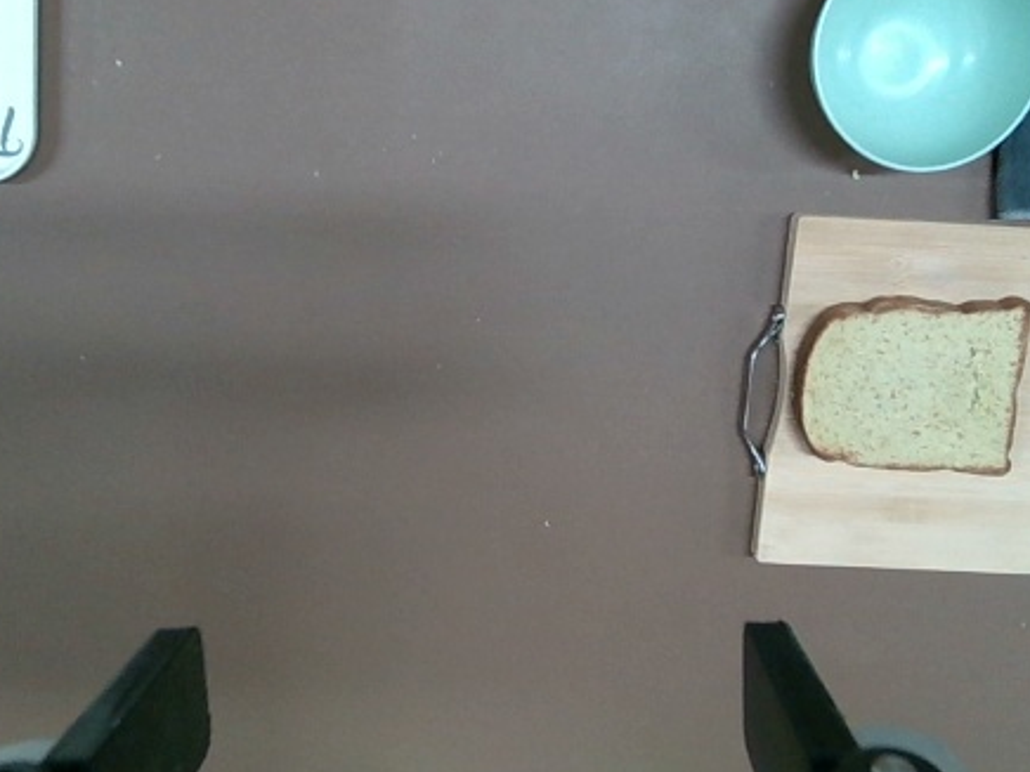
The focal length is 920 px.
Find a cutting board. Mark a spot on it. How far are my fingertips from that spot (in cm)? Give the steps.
Where the fingertips would meet: pixel (476, 638), depth ≈ 16.4 cm
Cutting board: pixel (1028, 520), depth ≈ 61.6 cm
Ahead = object depth - fingertip depth = 61.6 - 16.4 = 45.2 cm
Right of the fingertips ≈ 34.4 cm
Down from the fingertips ≈ 8.6 cm
Total distance = √(ahead² + right² + down²) = √(45.2² + 34.4² + 8.6²) = 57.4 cm
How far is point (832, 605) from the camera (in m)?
0.634
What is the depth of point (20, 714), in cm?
64.1
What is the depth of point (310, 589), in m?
0.625
